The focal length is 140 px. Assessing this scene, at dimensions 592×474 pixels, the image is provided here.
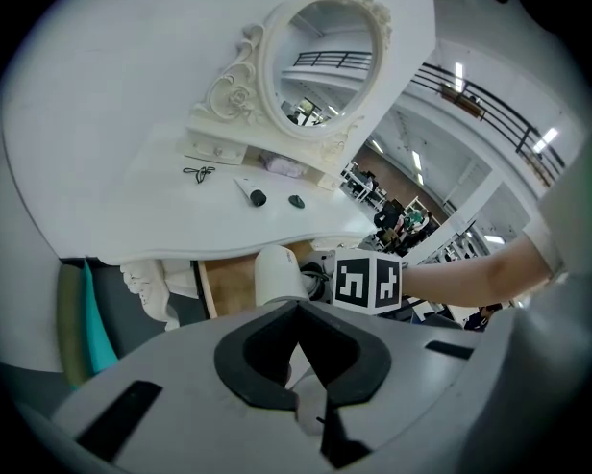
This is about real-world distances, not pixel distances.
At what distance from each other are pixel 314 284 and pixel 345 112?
0.769 m

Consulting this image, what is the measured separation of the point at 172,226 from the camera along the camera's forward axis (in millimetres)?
185

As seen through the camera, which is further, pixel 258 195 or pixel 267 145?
pixel 267 145

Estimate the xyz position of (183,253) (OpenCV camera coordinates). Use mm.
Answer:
(-162, 25, 176)

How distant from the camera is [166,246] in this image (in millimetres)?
164

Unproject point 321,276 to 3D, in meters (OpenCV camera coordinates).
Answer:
(0.043, 0.067, 0.241)

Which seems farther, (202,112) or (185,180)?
(202,112)

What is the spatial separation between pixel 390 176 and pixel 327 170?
185.77 inches

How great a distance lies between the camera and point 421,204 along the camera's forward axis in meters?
3.590

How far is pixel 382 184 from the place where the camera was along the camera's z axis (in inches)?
162.91

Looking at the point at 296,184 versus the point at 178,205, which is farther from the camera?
the point at 296,184

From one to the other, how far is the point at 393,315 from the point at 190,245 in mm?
1974

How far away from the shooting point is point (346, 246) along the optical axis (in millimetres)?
680

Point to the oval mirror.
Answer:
(330, 55)

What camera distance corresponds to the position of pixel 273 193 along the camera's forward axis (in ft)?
1.339

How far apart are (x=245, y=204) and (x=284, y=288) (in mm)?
223

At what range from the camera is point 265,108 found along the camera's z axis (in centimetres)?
38.6

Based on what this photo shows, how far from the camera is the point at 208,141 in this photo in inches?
11.81
